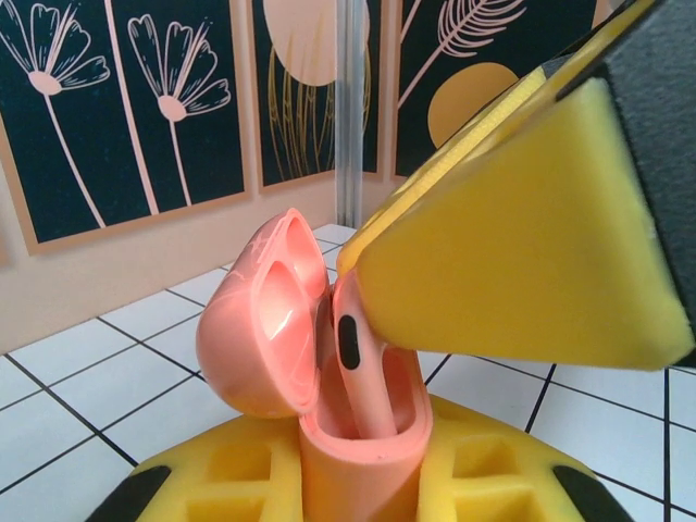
> Tell me how far into the scene the pink earbud at [361, 363] sits, measured from the camera.
a: 10.9 centimetres
b: 29.7 centimetres
c: 18.0 centimetres
d: 6.6 centimetres
d
> Is the distance from the camera to the spot at [260, 60] smaller than the distance from the camera to the spot at [655, 177]?
a: No
b: Yes
a
> What's the z-distance of the spot at [359, 208] from the camera?
a: 12.5 centimetres
b: 93.4 centimetres
c: 24.4 centimetres
d: 47.7 centimetres
b
> For this image, is the salmon-pink charging case at [352, 462] less than 11 centimetres away from the camera?
a: No
b: Yes
b
> How much greater is the camera distance to the spot at [219, 214] than to the spot at [97, 108]?
a: 77.5 centimetres
b: 37.4 centimetres
c: 18.0 centimetres
c
> From where this photo was taken, how far away is the spot at [213, 474]?
a: 13.4 centimetres
b: 6.4 centimetres
c: 58.5 centimetres
d: 28.0 centimetres
b
> What depth does the camera see the spot at [396, 392] at?
a: 7.3 centimetres
b: 10.9 centimetres
c: 16.3 centimetres
a
